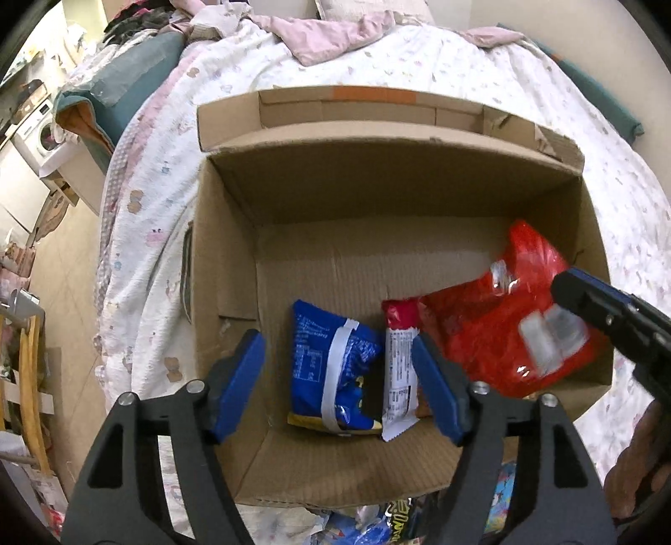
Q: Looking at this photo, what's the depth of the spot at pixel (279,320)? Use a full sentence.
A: In camera coordinates, the spot at pixel (279,320) has a depth of 196 mm.
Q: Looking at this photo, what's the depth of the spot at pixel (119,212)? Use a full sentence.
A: The distance between the camera and the spot at pixel (119,212) comes out to 211 mm.
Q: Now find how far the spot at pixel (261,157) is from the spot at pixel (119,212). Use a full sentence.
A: The Euclidean distance from the spot at pixel (119,212) to the spot at pixel (261,157) measures 227 mm.
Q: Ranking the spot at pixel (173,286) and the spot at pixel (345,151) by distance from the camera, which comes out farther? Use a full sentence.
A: Between the spot at pixel (173,286) and the spot at pixel (345,151), the more distant from the lens is the spot at pixel (173,286).
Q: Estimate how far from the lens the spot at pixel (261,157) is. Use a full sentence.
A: The estimated depth of the spot at pixel (261,157) from the camera is 122 mm.
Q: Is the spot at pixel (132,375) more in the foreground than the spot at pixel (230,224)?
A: No
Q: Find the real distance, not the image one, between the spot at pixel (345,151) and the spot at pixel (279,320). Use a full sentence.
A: A straight line from the spot at pixel (345,151) to the spot at pixel (279,320) would be 133 mm long.
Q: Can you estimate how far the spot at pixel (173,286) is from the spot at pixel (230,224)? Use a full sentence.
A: A straight line from the spot at pixel (230,224) to the spot at pixel (173,286) would be 132 mm long.
